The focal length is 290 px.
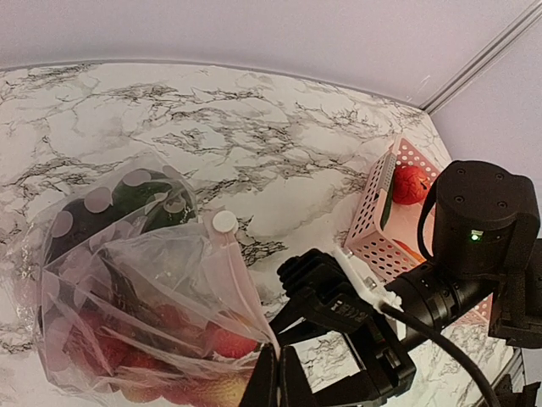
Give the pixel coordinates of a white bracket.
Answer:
(366, 278)

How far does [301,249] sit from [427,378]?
0.977 ft

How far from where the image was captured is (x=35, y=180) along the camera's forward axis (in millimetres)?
252

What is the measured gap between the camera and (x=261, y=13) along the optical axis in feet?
1.28

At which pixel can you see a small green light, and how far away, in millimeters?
[476, 236], 135 millimeters

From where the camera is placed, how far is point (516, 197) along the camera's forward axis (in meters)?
0.13

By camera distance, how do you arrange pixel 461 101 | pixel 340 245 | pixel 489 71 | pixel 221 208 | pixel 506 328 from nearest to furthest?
pixel 506 328 < pixel 221 208 < pixel 340 245 < pixel 489 71 < pixel 461 101

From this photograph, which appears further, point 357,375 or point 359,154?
point 359,154

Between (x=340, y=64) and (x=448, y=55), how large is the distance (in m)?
0.30

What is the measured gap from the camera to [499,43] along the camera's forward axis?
0.49 meters

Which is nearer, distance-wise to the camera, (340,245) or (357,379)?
(357,379)

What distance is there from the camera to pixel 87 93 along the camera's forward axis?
32.3 cm

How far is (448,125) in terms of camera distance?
2.281 ft

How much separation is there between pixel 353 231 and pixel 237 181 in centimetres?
17.0

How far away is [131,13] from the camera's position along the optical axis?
322 mm

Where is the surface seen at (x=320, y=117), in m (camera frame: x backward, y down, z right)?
(-0.487, -0.162, 0.078)

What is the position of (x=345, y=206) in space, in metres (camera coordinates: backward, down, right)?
(-0.422, -0.004, 0.103)

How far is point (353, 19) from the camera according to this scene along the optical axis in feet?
1.42

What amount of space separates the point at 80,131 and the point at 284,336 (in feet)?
1.11
